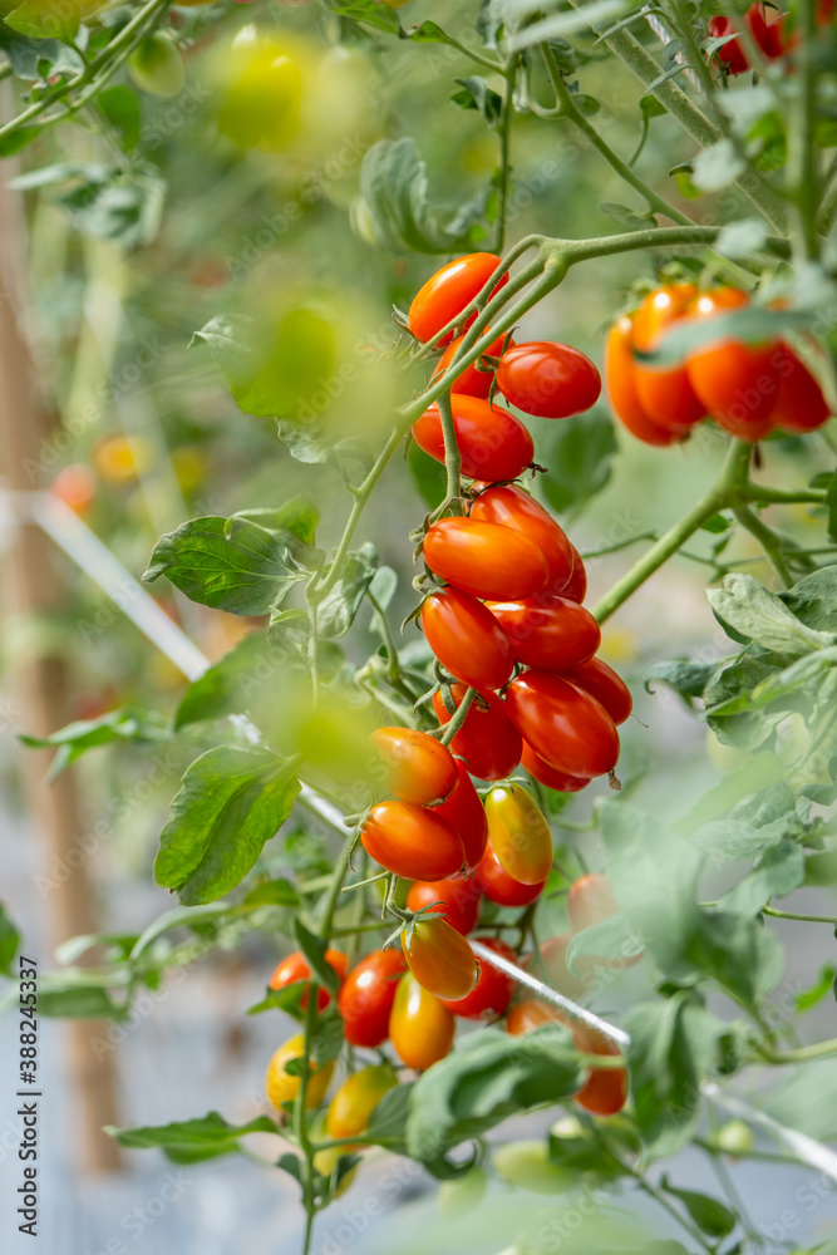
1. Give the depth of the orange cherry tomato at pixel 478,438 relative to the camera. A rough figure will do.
49 cm
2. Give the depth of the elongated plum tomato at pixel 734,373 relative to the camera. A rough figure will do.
41 cm
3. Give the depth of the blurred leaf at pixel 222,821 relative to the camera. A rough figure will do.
53 cm
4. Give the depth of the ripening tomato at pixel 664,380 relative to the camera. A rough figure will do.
44 cm
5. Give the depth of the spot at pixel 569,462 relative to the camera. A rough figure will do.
74 cm
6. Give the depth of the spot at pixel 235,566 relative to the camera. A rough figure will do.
53 cm
